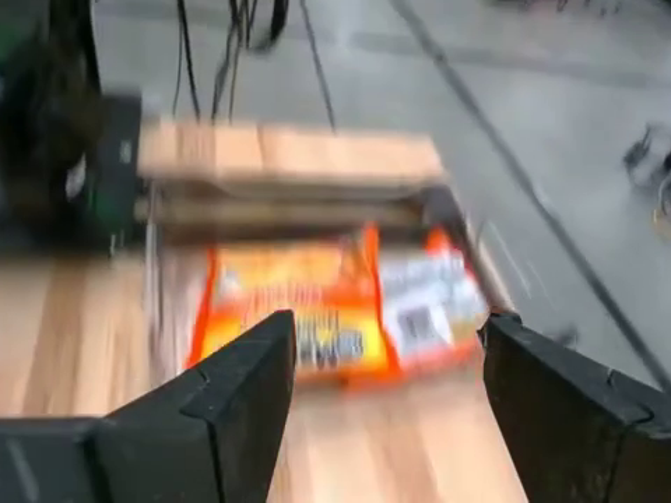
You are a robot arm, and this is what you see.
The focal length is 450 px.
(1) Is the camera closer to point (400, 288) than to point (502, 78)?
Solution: Yep.
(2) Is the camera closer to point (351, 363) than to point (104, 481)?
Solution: Nope.
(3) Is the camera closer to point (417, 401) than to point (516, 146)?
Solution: Yep.
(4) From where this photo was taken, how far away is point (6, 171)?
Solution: 29.6 centimetres.
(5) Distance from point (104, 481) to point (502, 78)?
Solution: 322.0 centimetres.
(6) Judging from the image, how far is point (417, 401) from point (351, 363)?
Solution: 8.9 centimetres.
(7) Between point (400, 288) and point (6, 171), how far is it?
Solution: 27.4 centimetres.
